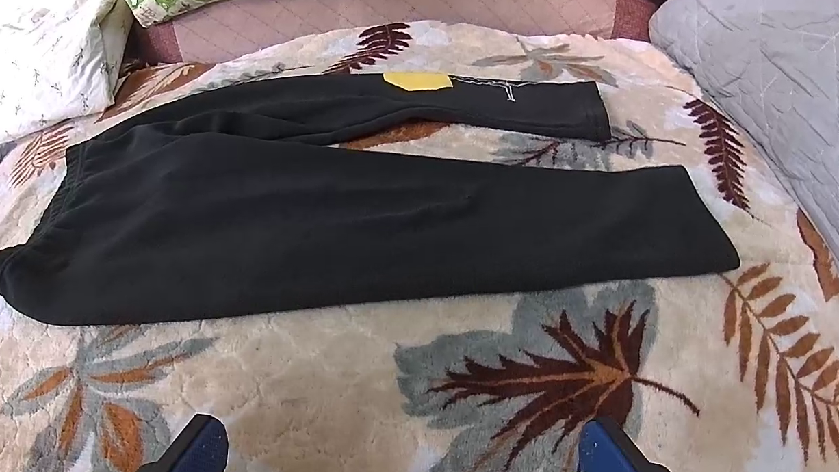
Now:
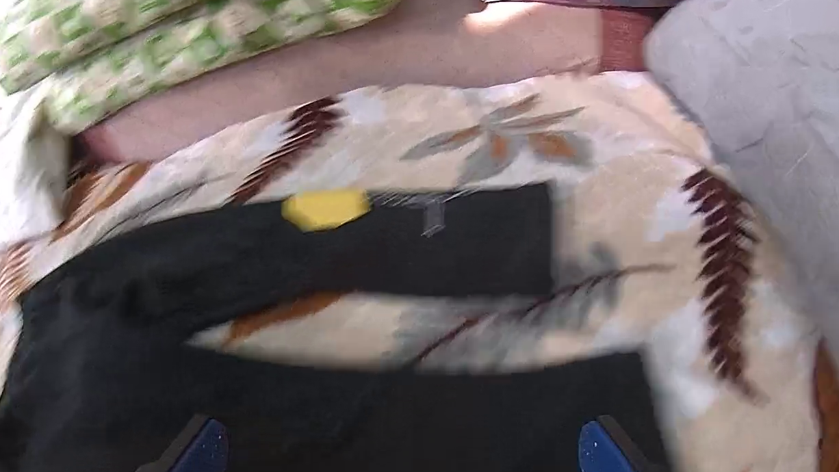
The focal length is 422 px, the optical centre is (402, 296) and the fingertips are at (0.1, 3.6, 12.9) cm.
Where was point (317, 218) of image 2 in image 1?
[412, 85]
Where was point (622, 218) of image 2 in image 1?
[645, 114]
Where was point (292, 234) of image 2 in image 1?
[395, 91]
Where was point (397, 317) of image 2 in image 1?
[495, 141]
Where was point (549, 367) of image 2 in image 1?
[621, 171]
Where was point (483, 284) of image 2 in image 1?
[558, 127]
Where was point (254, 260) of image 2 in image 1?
[362, 103]
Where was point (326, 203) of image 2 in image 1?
[418, 77]
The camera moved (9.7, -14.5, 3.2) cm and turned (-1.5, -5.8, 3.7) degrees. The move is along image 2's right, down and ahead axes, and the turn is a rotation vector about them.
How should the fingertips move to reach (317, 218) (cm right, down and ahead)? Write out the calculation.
Match in image 1: (412, 85)
Lens distortion: too large to triangulate
Depth by eye ≈ 31.5 cm
Right of the camera ≈ -6.6 cm
Down from the camera ≈ -6.0 cm
From the fingertips = (right, down, depth) − fingertips = (-6.6, -6.0, 31.5) − (0.1, 3.6, 12.9) = (-6.7, -9.6, 18.6) cm
Would closing now pinch that exact spot? no
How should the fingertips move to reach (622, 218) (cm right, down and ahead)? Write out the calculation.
Match in image 1: (645, 114)
Lens distortion: too large to triangulate
Depth by eye ≈ 26.8 cm
Right of the camera ≈ 15.7 cm
Down from the camera ≈ -5.6 cm
From the fingertips = (right, down, depth) − fingertips = (15.7, -5.6, 26.8) − (0.1, 3.6, 12.9) = (15.6, -9.2, 13.9) cm
Would closing now pinch that exact spot? no
